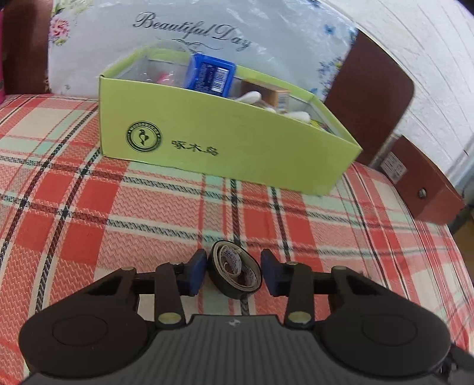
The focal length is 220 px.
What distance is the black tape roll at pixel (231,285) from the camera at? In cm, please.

About 13.7 centimetres.

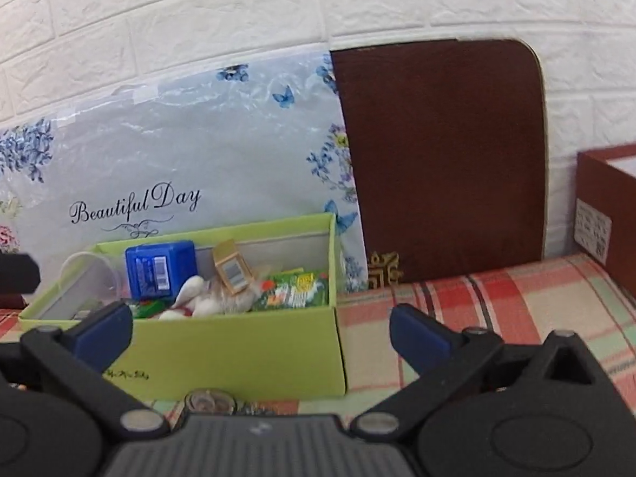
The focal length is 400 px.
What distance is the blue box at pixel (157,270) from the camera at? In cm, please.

About 37.9 centimetres.

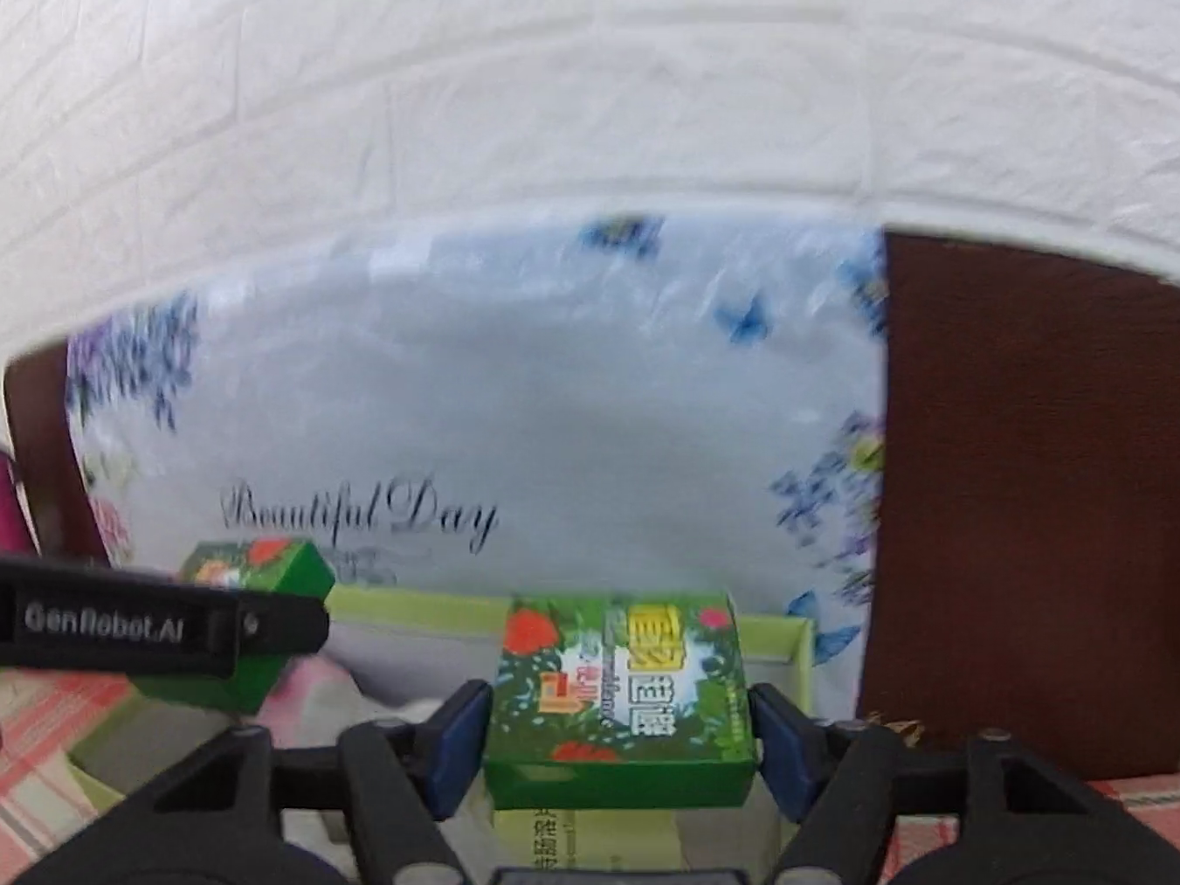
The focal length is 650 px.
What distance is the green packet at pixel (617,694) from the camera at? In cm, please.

About 12.9 centimetres.

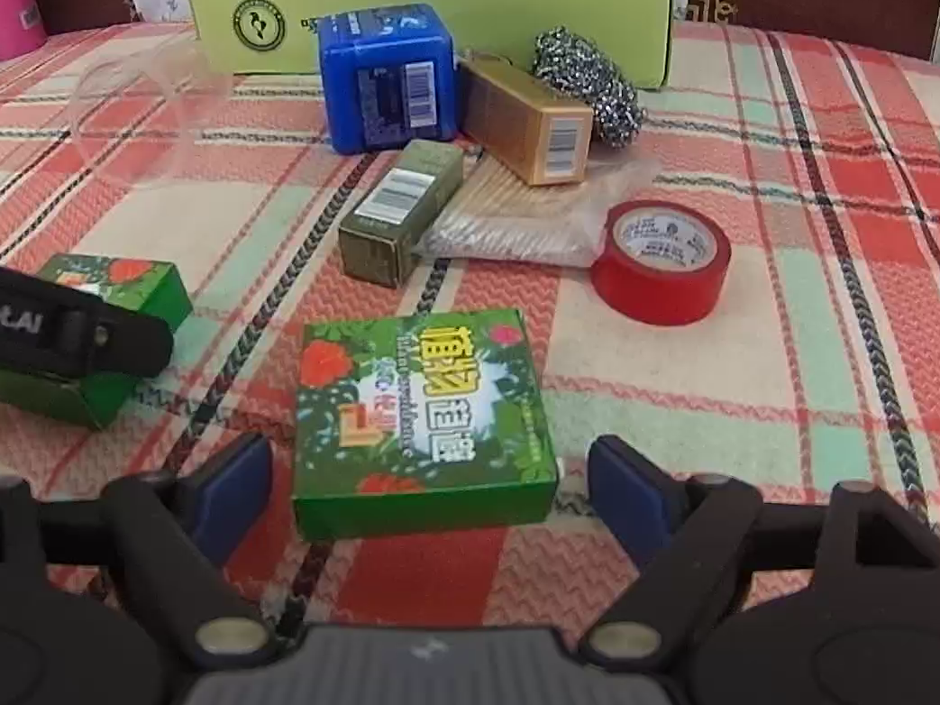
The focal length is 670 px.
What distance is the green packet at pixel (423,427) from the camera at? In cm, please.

About 14.7 centimetres.

